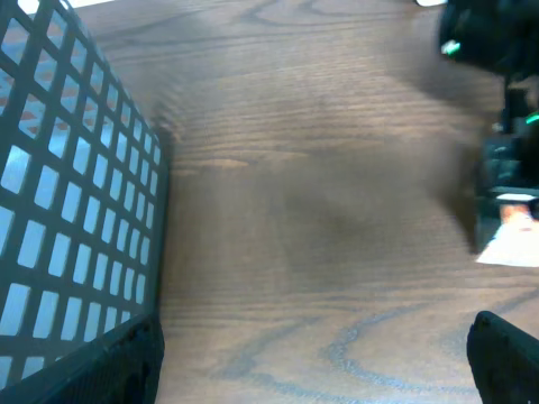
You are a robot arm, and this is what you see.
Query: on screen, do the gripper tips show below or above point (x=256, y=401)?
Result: above
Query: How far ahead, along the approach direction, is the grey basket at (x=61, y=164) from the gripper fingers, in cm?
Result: roughly 15 cm
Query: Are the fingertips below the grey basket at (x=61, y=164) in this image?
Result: yes
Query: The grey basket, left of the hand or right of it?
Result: left
